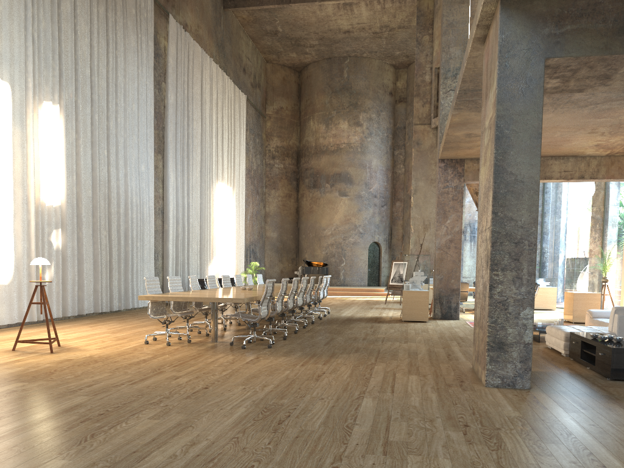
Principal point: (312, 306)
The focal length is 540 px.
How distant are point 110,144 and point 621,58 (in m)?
11.1

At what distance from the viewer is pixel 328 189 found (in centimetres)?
2681

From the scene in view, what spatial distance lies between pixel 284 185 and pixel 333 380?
23.4 meters

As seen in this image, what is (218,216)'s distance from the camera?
798 inches

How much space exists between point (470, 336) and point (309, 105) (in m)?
20.7

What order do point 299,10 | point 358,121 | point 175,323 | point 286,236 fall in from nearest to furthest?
point 175,323 < point 299,10 < point 358,121 < point 286,236

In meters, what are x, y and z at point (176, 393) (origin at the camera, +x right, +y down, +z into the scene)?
(-1.27, 0.82, 5.02)

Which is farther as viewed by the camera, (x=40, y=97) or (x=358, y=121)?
(x=358, y=121)

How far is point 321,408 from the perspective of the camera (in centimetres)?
455

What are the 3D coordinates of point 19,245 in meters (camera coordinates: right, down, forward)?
(-5.47, -1.13, 10.03)

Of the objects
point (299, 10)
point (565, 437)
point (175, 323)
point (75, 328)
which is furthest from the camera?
point (299, 10)

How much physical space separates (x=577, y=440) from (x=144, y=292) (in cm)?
1292

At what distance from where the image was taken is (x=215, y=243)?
65.9 ft

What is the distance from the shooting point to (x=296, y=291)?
10078mm

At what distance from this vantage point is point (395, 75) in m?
27.5

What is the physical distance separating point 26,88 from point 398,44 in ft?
62.4

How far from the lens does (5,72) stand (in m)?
9.55

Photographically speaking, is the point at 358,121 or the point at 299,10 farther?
the point at 358,121

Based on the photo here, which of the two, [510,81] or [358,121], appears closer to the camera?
[510,81]

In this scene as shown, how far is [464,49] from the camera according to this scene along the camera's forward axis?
494 inches

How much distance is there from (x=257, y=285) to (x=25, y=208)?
5222mm

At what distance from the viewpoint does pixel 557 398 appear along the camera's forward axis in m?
5.04

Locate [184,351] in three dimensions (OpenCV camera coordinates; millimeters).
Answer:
(-1789, 632, 7542)
